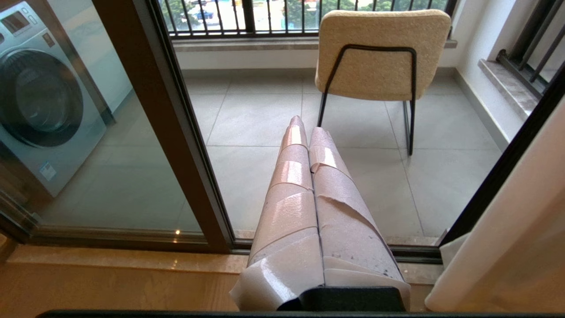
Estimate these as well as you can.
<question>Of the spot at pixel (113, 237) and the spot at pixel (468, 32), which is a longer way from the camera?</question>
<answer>the spot at pixel (468, 32)</answer>
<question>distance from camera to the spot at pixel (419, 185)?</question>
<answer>1.56 m</answer>
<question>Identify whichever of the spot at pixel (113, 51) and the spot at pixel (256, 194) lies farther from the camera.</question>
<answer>the spot at pixel (256, 194)</answer>
